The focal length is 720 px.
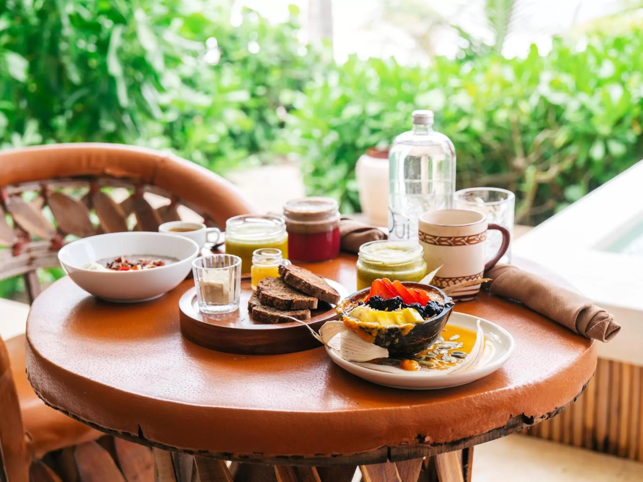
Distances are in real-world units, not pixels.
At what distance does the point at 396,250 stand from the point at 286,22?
5.40m

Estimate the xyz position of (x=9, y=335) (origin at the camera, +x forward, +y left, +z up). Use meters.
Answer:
(2.62, 1.14, -0.35)

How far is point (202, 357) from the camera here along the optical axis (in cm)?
112

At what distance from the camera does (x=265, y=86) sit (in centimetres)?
647

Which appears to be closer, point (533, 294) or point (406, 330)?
point (406, 330)

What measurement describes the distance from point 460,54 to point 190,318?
15.3 ft

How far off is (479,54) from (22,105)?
3397 millimetres

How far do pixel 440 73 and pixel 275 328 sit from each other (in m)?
3.64

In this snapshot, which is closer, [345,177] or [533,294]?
[533,294]

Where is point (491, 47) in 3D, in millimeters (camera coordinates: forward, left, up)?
(5366, -1272, 1451)

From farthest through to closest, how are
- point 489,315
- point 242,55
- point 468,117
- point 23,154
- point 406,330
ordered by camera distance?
point 242,55 → point 468,117 → point 23,154 → point 489,315 → point 406,330

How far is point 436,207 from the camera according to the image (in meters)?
1.63

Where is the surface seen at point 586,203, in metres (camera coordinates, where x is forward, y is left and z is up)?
(2.66, -0.98, 0.14)

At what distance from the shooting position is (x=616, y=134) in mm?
3714

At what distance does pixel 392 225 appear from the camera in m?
1.57

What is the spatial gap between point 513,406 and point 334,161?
3.70 metres

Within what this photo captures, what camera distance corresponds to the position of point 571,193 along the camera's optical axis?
4014 mm

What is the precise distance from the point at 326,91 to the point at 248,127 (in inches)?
55.2

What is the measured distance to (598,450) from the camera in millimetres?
2092

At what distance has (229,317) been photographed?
1.19 m

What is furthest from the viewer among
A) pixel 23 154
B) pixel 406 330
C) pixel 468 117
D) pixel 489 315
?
pixel 468 117

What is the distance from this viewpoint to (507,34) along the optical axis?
17.6ft

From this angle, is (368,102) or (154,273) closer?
(154,273)
